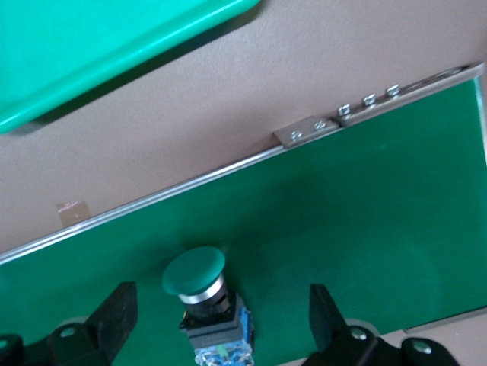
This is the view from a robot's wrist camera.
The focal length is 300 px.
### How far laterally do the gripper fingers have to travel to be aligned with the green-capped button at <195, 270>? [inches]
0.8in left

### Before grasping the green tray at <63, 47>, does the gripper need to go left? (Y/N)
Y

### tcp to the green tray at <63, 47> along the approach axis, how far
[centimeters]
7.4cm

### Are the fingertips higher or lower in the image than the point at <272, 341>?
higher

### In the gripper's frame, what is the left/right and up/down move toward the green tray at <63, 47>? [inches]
4.9in left, 6.1in up

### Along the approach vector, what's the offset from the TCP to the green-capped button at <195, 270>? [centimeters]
1.8cm

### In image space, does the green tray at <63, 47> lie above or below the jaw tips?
above

